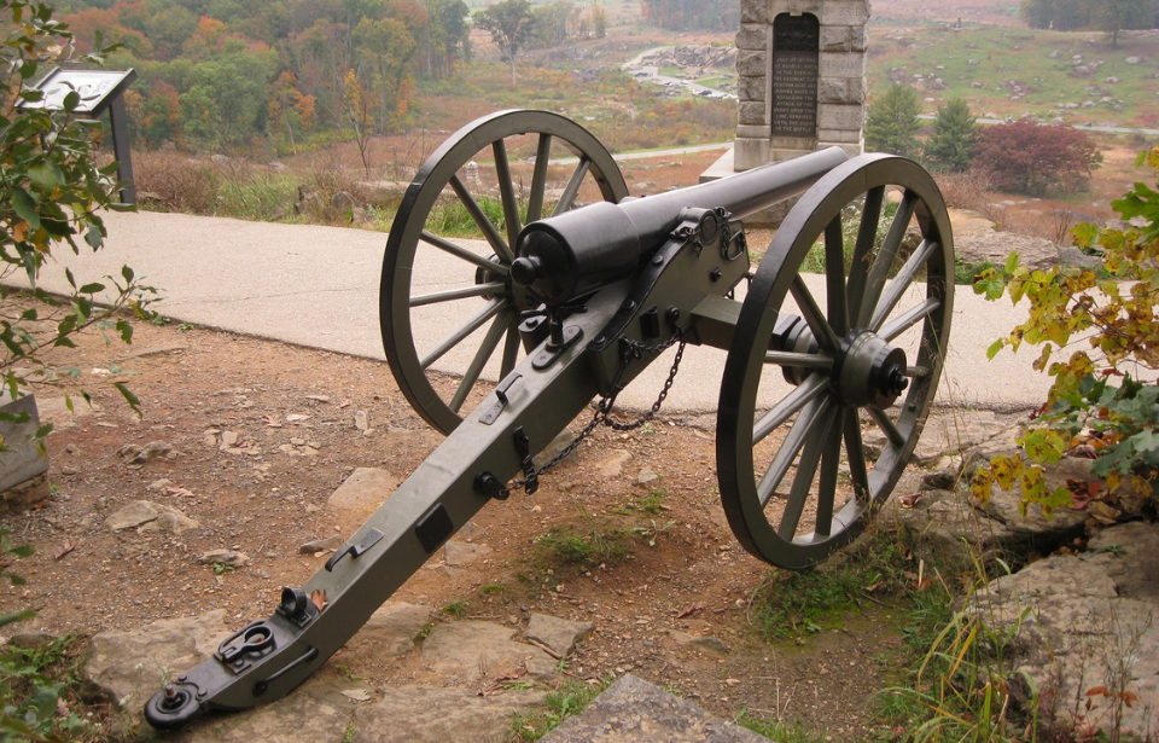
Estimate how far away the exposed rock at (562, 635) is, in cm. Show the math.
Endpoints: (529, 620), (592, 630)
Real size ~ 18.0 cm
Apparent size = sqrt((592 - 529)**2 + (630 - 620)**2) = 64 px
Focal length ~ 990 px
Distance from the camera = focal length * real size / apparent size = 990 * 18.0 / 64 = 278.4 cm
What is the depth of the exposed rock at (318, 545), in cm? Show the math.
Endpoints: (298, 552), (343, 540)
Real size ~ 15.6 cm
Apparent size = sqrt((343 - 298)**2 + (552 - 540)**2) = 47 px
Distance from the camera = focal length * real size / apparent size = 990 * 15.6 / 47 = 328.6 cm
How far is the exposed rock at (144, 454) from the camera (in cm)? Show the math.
Endpoints: (120, 456), (174, 449)
Real size ~ 22.0 cm
Apparent size = sqrt((174 - 120)**2 + (456 - 449)**2) = 54 px
Distance from the camera = focal length * real size / apparent size = 990 * 22.0 / 54 = 403.3 cm
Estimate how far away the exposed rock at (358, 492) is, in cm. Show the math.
Endpoints: (381, 468), (341, 512)
Real size ~ 22.5 cm
Apparent size = sqrt((381 - 341)**2 + (512 - 468)**2) = 59 px
Distance from the camera = focal length * real size / apparent size = 990 * 22.5 / 59 = 377.5 cm
